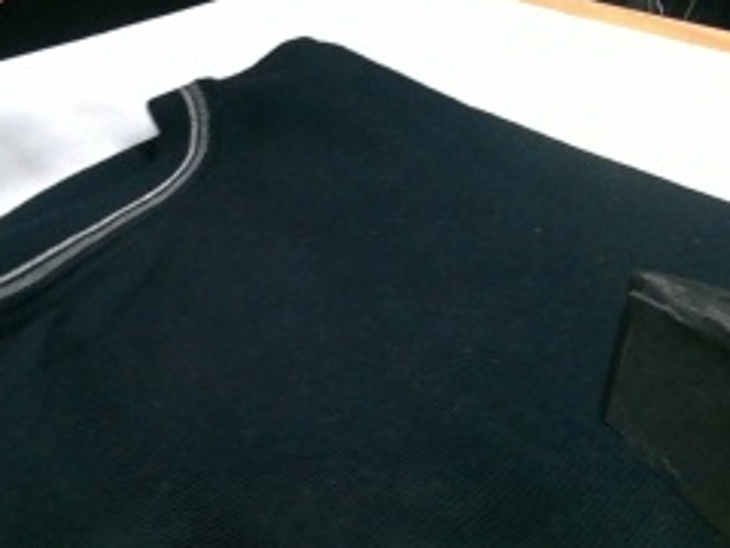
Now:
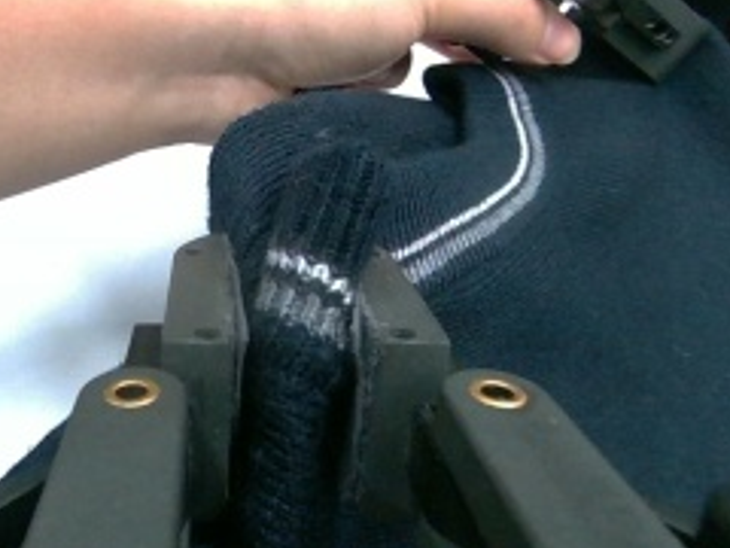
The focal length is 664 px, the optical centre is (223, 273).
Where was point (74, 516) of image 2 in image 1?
on the gripper
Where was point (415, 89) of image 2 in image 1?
[231, 48]
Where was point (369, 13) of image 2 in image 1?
out of view
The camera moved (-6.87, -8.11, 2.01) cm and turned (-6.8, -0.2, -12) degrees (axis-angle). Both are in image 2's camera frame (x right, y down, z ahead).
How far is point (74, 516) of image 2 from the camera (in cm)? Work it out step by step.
Match in image 1: it moves with the camera, so can't triangulate
Estimated depth: about 5.5 cm
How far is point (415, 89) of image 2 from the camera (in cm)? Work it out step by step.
Match in image 1: (231, 48)
Lens distortion: small
Without the rotation = (231, 48) rotated by (6.8, 0.2, 12) degrees = (291, -36)
Shift in y = -36 - 89 = -125 px
Pixels from centre = -36 - 273 = -309 px
Depth = (focal length * move down - pixels from centre * move ahead) / shift = (664 * (-8.11) - (-309) * 2.01) / (-125) = (-5385.04 - (-621.09)) / (-125) = -4763.95 / (-125) = 38.1 cm
